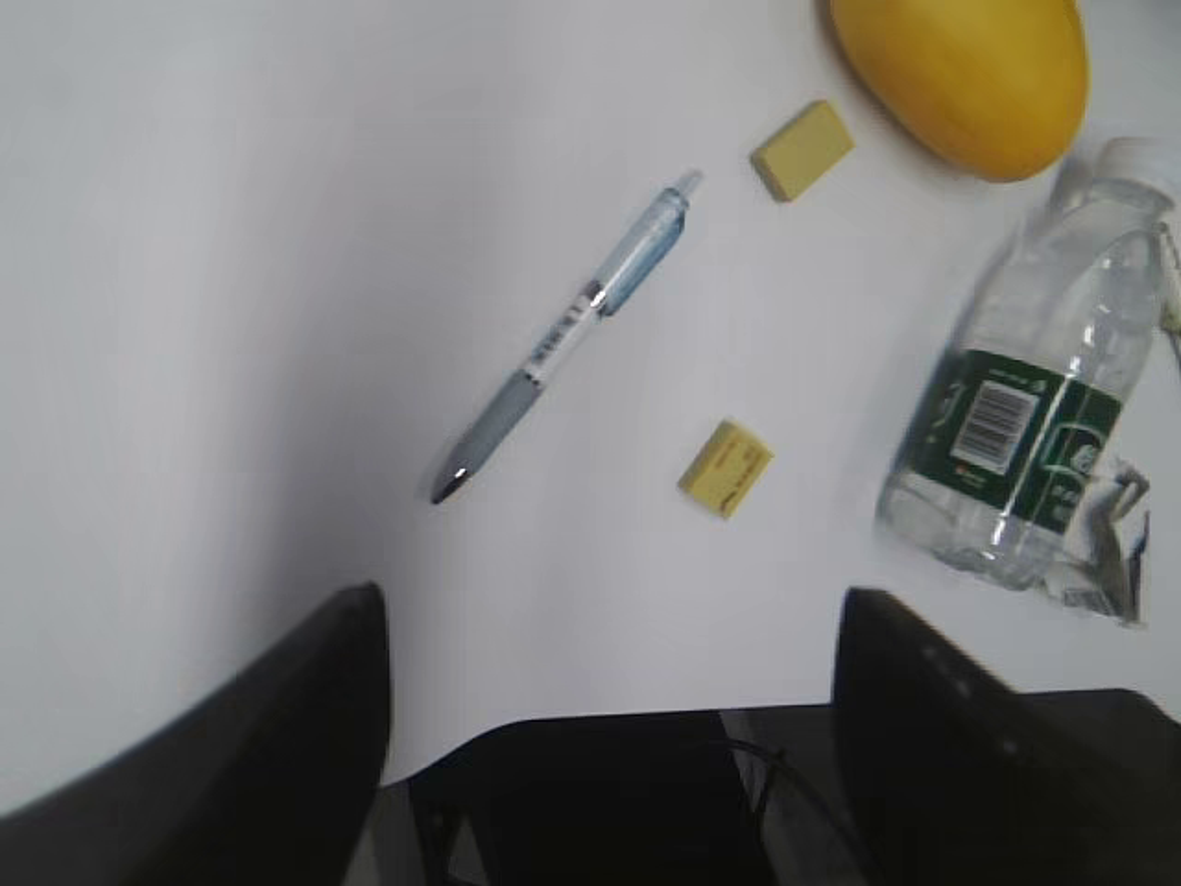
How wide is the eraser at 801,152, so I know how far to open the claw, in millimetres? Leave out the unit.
22
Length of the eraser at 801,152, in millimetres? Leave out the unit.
33
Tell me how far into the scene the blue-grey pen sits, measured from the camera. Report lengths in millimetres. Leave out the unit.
317
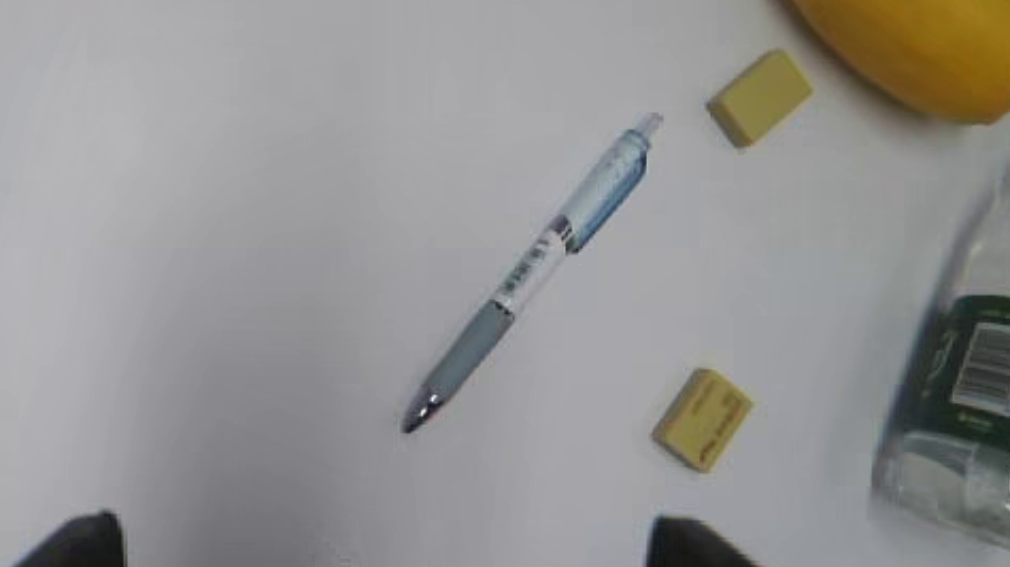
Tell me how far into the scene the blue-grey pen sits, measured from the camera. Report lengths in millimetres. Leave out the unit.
376
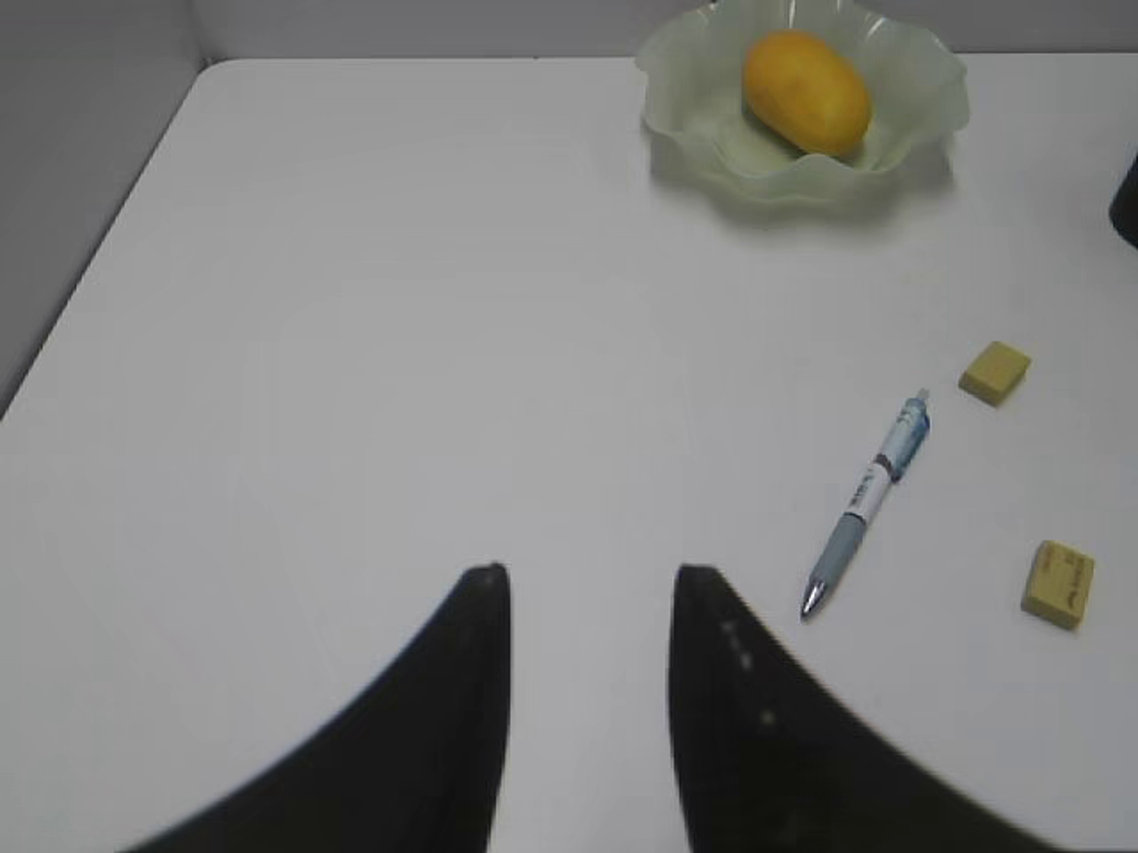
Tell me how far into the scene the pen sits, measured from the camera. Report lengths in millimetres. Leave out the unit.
432
